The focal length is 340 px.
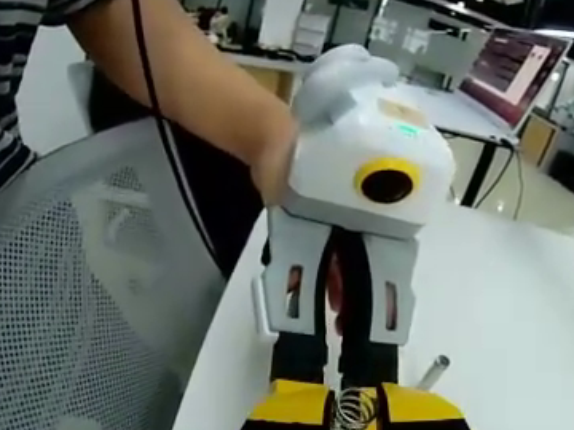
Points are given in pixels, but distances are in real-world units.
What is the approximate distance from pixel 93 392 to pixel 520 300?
1.627 feet

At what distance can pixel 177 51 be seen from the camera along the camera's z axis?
9.22 inches

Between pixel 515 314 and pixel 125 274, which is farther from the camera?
pixel 515 314

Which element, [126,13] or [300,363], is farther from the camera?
[126,13]

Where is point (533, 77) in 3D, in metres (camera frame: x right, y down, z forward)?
(0.472, -0.293, 0.500)

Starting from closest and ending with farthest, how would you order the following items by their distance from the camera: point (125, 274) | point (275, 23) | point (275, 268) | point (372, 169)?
point (372, 169)
point (275, 268)
point (125, 274)
point (275, 23)

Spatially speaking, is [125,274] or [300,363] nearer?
[300,363]

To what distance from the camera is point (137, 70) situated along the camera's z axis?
0.793ft

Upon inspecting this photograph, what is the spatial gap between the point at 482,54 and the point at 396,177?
864 millimetres

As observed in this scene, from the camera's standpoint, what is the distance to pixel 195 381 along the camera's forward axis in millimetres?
244

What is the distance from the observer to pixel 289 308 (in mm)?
151

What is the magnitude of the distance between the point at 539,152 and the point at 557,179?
0.512m

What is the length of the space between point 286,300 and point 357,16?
6.136m

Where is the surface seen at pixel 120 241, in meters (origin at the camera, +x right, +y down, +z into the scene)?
(-0.136, 0.018, 0.249)

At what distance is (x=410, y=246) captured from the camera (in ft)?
0.579

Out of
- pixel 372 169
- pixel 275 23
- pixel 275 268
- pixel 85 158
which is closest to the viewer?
pixel 372 169

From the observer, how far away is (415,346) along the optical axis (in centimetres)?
29.4

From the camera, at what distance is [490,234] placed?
51.4 centimetres

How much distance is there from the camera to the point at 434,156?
127 millimetres

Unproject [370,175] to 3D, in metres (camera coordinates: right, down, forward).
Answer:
(0.035, -0.017, 0.138)

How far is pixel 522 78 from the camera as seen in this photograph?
0.534 m

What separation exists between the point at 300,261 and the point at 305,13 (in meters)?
6.045

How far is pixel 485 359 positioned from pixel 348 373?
23.0 cm
